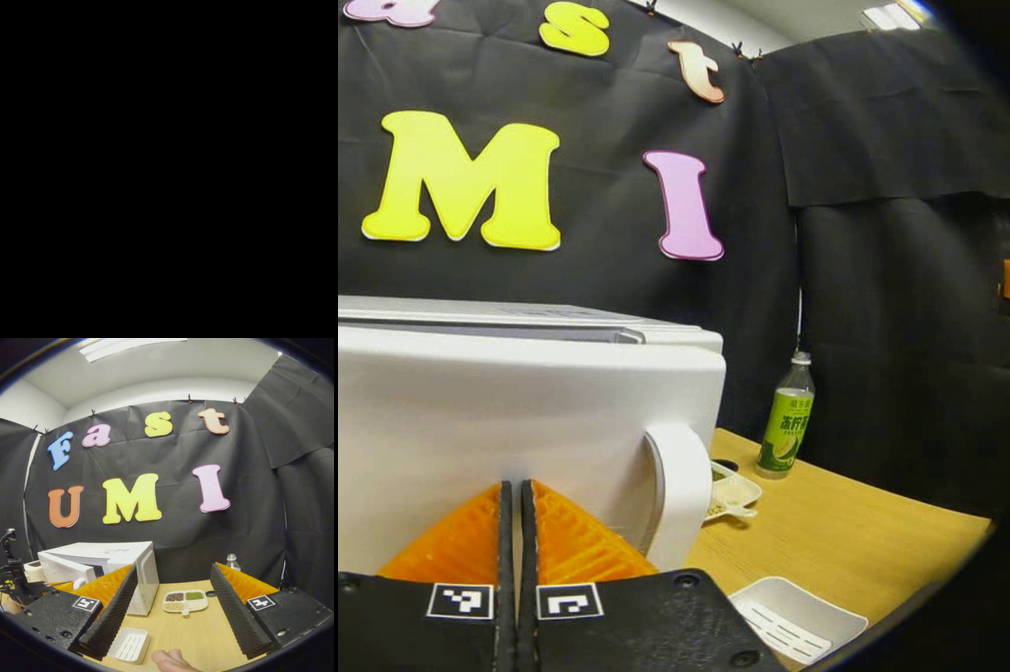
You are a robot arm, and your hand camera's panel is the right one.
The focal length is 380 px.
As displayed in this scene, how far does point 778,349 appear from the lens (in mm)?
1025

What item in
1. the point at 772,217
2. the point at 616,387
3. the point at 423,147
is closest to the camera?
the point at 616,387

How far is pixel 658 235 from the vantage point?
0.75 metres

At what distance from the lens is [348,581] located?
43 millimetres

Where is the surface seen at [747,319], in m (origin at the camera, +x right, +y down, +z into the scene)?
(0.185, -0.044, 0.931)

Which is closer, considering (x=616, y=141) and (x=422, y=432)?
(x=422, y=432)

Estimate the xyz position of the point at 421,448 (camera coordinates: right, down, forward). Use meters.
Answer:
(-0.090, 0.051, 0.112)

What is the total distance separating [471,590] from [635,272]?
68.7 centimetres

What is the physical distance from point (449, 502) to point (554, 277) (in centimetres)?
54.2

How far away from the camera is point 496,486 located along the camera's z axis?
0.13 meters

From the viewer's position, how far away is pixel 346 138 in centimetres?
35.2

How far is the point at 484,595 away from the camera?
0.06 metres

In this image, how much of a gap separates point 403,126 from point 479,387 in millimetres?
629

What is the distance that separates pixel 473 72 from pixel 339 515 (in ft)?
2.68

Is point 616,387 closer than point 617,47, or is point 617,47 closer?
point 616,387

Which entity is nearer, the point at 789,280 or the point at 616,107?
the point at 616,107

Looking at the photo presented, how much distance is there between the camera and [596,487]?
151mm

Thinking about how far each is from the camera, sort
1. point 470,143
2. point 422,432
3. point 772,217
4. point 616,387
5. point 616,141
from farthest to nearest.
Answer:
point 772,217
point 616,141
point 470,143
point 616,387
point 422,432

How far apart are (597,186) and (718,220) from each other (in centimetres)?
31.8

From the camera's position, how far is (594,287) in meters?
0.66

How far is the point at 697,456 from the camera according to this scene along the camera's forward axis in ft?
0.53

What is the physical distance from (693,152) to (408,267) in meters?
0.71

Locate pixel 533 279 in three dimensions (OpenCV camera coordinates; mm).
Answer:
(-231, -108, 586)
